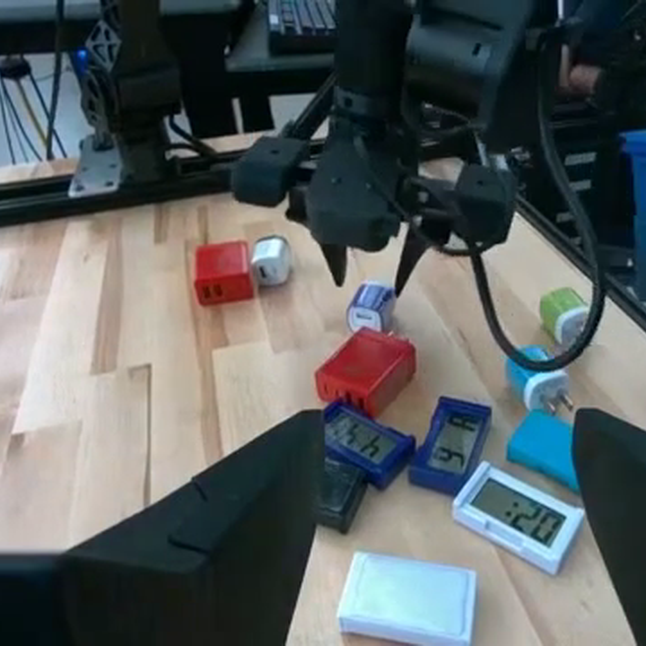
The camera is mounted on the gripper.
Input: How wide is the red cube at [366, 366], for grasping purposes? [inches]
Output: 2.4
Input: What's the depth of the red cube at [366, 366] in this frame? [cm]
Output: 38.1
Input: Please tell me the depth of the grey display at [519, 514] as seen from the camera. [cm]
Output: 30.9
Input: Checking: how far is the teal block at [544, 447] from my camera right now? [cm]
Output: 34.1
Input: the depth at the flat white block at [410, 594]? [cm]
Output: 27.3
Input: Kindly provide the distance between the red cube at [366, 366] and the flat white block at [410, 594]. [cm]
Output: 15.0
